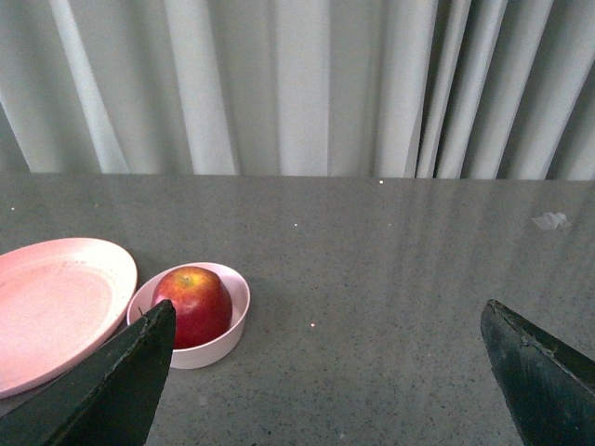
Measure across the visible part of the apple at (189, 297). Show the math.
True size ≈ 8.0 cm
Edges: (174, 268), (211, 339)
Size in the image = √((211 - 174)² + (339 - 268)²) = 80 px
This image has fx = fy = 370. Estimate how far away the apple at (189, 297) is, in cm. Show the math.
Distance from the camera = focal length · true size / size in the image = 370 · 8.0 / 80 = 37.0 cm
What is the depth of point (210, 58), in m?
0.612
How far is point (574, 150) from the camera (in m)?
0.667
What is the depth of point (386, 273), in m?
0.477
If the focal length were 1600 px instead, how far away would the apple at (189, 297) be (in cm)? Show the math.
Distance from the camera = focal length · true size / size in the image = 1600 · 8.0 / 80 = 160.0 cm
